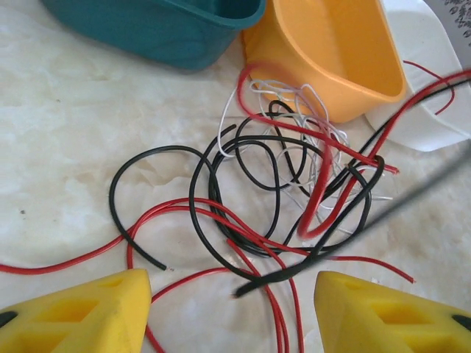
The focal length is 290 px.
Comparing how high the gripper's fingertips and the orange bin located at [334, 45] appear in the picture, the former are lower.
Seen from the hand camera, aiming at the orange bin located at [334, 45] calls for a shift up.
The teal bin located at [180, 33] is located 16.7 centimetres from the end effector's fingertips.
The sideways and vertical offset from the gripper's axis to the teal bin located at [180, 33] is 3.5 centimetres to the left and 7.5 centimetres up.
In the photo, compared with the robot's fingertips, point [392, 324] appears lower.
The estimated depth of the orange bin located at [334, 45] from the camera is 36.5 centimetres.
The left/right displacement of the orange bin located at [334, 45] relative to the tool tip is 12.9 centimetres to the right.
